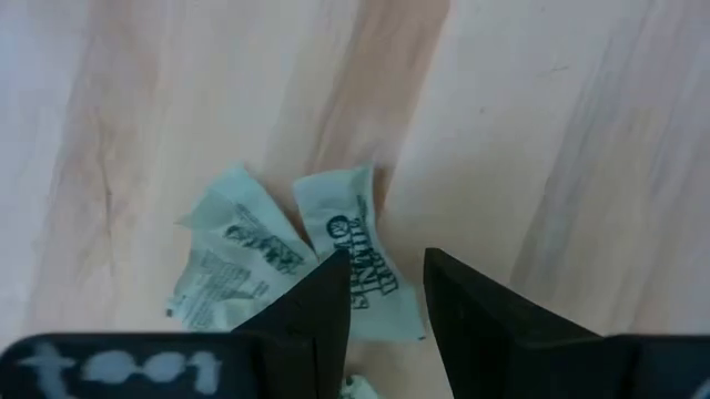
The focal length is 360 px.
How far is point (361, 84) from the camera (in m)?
0.116
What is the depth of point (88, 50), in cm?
13.8
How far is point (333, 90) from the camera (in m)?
0.118
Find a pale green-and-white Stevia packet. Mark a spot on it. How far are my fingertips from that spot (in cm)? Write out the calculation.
Where the fingertips would meet: at (390, 265), depth ≈ 11.0 cm
Pale green-and-white Stevia packet: at (331, 193), depth ≈ 11.6 cm
Ahead = object depth − fingertip depth = 11.6 − 11.0 = 0.6 cm
Right of the fingertips ≈ -1.9 cm
Down from the fingertips ≈ -2.2 cm
Straight-line distance = √(ahead² + right² + down²) = √(0.6² + (-1.9)² + (-2.2)²) = 3.0 cm
